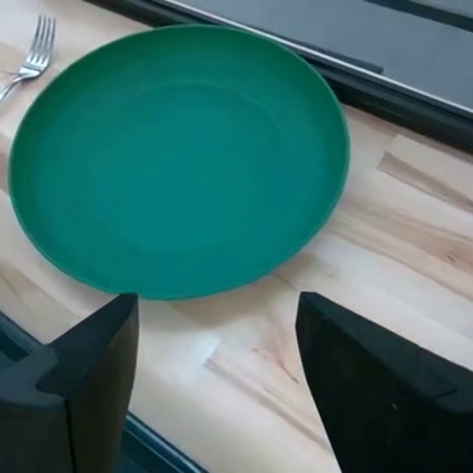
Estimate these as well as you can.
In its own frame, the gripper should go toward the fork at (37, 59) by 164 mm left and 78 mm up.
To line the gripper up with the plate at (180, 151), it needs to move 10 mm left.
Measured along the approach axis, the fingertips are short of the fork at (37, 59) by 400 mm.
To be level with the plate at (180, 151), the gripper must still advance 267 mm.
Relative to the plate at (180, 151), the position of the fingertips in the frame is lower.
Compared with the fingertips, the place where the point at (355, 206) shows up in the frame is higher.
